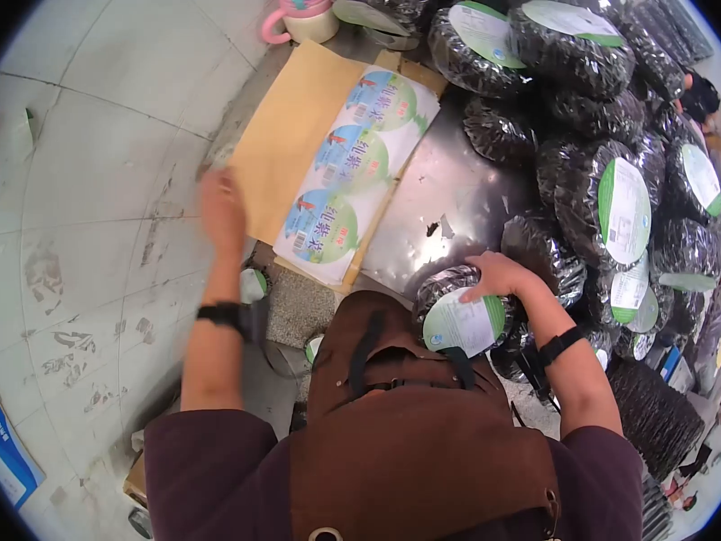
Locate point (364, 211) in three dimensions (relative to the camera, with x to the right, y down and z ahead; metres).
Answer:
(0.008, -0.110, 0.509)

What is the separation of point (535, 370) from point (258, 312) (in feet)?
1.365

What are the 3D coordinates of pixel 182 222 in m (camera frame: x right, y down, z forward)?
(-0.466, -0.125, 0.610)

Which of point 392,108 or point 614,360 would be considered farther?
point 614,360

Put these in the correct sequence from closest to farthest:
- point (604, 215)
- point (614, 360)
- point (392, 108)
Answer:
point (604, 215)
point (392, 108)
point (614, 360)

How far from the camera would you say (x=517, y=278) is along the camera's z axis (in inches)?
14.25

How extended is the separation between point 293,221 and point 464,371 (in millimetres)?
397

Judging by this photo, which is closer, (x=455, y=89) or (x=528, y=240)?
(x=528, y=240)

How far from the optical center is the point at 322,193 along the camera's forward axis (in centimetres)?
50.5

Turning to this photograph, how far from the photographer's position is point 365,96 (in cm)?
46.4

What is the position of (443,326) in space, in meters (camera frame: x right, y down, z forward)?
(0.145, 0.099, 0.467)

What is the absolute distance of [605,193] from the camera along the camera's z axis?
248 millimetres

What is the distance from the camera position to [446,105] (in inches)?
19.03

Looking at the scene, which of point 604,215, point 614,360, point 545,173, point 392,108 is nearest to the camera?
point 604,215

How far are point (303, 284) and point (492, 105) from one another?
107.0 centimetres

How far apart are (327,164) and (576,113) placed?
45.2cm

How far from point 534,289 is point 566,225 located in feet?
0.352

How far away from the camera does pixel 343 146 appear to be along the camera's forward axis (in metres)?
0.484

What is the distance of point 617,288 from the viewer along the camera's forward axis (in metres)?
0.339

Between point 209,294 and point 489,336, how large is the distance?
1.560 feet

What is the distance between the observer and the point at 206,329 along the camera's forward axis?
12.39 inches

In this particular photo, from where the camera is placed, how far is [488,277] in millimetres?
411
